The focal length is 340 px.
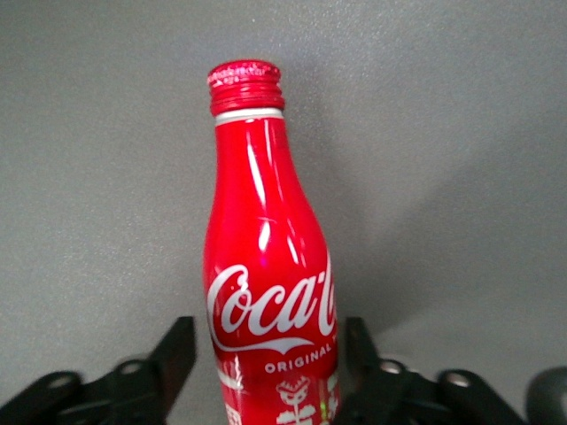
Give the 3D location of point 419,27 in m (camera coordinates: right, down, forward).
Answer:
(0.059, -0.084, 0.153)

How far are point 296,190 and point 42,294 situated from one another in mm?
149

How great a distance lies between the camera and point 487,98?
15.4cm

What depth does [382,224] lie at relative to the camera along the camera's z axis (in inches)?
6.41

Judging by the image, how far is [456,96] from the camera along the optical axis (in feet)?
0.508

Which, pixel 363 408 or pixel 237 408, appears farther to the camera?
pixel 237 408

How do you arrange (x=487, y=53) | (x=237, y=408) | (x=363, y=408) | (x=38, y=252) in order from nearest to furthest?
1. (x=363, y=408)
2. (x=237, y=408)
3. (x=487, y=53)
4. (x=38, y=252)

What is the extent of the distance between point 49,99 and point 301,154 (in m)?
0.127

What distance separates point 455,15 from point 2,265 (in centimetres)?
25.3

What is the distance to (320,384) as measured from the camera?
0.119 meters

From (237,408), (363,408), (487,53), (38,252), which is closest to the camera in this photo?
(363,408)

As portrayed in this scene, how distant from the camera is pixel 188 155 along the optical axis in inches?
6.48

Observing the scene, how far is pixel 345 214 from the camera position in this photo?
163 millimetres

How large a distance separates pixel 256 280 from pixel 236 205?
2.6 centimetres

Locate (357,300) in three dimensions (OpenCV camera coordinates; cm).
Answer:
(3.4, 4.3, 16.7)

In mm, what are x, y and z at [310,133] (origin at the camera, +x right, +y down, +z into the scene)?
(11, -37, 160)

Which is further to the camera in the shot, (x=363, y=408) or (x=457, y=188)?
(x=457, y=188)

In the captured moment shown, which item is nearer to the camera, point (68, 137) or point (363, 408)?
point (363, 408)

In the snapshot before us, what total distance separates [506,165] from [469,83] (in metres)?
0.041

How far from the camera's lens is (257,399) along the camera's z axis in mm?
115

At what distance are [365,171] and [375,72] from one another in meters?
0.045

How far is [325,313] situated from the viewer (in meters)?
0.120

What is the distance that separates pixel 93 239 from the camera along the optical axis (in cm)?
17.2
